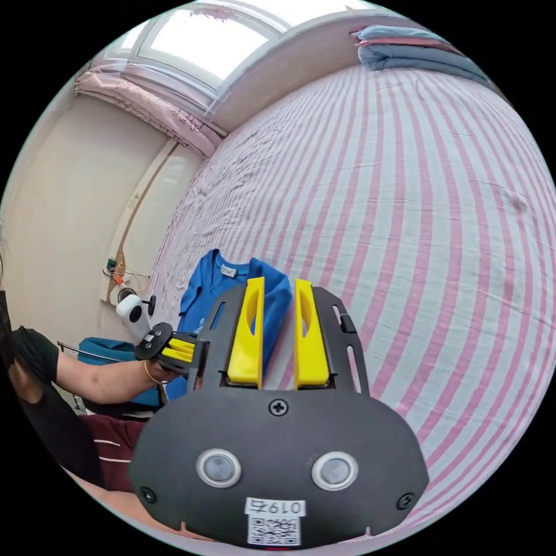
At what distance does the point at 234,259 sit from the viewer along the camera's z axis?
419 millimetres

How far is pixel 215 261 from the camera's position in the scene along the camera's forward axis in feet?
1.629

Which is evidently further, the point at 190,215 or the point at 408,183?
the point at 190,215

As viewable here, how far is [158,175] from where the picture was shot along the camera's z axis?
4.504 feet

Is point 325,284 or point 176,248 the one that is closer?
point 325,284

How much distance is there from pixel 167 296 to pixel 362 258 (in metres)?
1.098

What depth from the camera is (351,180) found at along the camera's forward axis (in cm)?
24.3

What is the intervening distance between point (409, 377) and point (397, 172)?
293 mm

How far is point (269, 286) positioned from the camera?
29.4 centimetres

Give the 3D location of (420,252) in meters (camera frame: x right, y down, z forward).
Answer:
(0.171, -0.036, 0.152)

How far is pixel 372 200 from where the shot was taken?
0.690 ft

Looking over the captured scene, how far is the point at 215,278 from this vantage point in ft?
1.515

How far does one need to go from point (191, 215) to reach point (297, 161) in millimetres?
1015

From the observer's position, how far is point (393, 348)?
0.486 ft

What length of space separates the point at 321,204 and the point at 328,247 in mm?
96

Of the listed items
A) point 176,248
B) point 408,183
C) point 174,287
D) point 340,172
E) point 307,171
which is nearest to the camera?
point 408,183

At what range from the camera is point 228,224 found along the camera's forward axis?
520 millimetres

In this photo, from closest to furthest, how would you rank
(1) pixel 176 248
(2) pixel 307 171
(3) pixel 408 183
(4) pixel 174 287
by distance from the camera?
1. (3) pixel 408 183
2. (2) pixel 307 171
3. (4) pixel 174 287
4. (1) pixel 176 248

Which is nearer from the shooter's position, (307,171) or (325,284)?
(325,284)

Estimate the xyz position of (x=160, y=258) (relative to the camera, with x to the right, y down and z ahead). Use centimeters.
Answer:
(-129.0, -25.3, 146.4)

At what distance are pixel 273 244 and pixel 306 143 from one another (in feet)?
1.096

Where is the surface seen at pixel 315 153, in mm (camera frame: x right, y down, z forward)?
(90, -319, 326)

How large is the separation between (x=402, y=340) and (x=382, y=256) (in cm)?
10.6
